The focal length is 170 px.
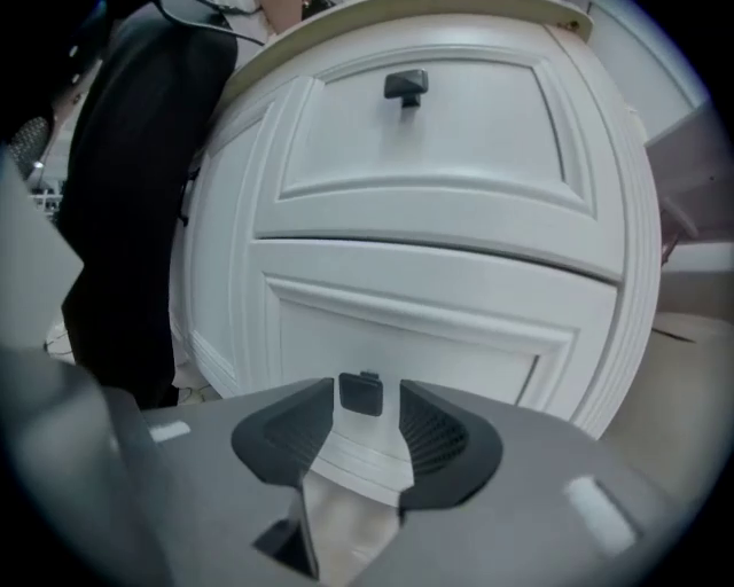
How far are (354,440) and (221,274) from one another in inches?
9.92

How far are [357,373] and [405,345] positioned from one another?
0.143 ft

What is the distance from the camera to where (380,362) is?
0.112m

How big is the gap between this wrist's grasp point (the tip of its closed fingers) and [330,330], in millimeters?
38

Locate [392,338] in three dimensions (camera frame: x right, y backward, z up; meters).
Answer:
(0.015, -0.106, -0.028)

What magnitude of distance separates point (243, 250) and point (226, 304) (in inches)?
3.42

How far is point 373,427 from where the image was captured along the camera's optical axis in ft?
0.399

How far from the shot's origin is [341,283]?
0.112 metres

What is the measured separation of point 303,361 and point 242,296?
10.3cm

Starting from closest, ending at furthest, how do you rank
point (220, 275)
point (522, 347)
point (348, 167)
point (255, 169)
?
point (522, 347)
point (348, 167)
point (255, 169)
point (220, 275)

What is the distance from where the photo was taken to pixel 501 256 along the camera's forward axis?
0.079 meters

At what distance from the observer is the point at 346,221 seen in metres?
0.109

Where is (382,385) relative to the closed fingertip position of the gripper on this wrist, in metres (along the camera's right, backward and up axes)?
(0.017, -0.007, -0.012)

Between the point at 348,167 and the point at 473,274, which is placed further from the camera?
the point at 348,167

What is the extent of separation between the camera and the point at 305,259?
0.404 feet

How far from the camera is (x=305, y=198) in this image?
0.392 ft

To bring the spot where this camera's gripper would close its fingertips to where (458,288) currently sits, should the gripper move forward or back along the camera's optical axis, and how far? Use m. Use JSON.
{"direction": "back", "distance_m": 0.020}

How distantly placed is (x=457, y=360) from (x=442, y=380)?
0.054 ft

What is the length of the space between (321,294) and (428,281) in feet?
0.234

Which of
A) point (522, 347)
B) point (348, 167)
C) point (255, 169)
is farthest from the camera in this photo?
point (255, 169)

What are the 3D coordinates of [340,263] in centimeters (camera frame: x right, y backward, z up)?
(-1.9, -11.2, 2.0)

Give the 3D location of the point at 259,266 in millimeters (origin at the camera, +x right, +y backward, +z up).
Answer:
(-103, -148, 26)

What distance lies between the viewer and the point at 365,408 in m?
0.117

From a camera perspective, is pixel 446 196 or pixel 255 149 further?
pixel 255 149

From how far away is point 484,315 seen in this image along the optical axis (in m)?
0.083

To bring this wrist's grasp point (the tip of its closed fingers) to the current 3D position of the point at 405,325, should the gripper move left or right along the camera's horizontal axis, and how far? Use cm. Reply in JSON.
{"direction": "right", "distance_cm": 2.9}

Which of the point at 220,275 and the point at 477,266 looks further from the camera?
the point at 220,275
